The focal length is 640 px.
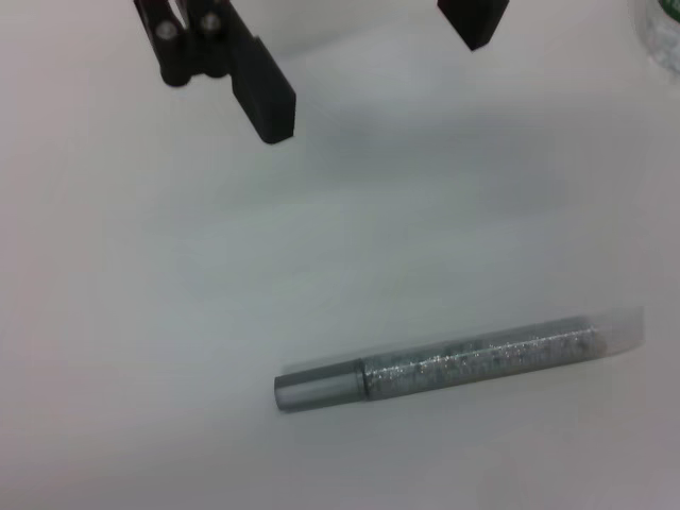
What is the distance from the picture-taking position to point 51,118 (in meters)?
0.326

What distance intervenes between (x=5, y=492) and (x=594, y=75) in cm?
29.2

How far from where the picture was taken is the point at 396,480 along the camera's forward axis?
21.6 centimetres

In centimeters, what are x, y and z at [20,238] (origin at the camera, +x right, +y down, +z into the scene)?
(-14.6, -0.8, 29.1)

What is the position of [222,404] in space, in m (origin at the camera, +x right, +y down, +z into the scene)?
(-0.046, 0.055, 0.238)

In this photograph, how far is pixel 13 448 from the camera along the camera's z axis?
9.50 inches

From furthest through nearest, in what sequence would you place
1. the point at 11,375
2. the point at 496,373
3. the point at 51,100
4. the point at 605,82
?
the point at 51,100 → the point at 605,82 → the point at 11,375 → the point at 496,373

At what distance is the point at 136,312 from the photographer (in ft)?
0.863

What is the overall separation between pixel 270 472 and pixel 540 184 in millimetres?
155

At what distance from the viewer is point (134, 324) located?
26.0cm

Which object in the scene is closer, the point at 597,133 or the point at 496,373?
the point at 496,373

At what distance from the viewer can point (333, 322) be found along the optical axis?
24.8cm

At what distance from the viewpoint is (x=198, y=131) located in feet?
1.011

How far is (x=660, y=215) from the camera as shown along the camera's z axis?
251 millimetres

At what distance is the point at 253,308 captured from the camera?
0.256 m

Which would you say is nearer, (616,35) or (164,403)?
(164,403)

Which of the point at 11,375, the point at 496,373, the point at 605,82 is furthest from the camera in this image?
the point at 605,82

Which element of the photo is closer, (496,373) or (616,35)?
(496,373)

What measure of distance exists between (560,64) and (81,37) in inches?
9.88

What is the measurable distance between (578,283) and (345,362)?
0.092m

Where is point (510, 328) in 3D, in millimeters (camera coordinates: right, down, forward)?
(60, 27, 236)

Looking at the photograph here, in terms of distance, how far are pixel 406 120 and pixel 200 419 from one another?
0.156 m

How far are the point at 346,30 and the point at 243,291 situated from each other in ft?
0.495
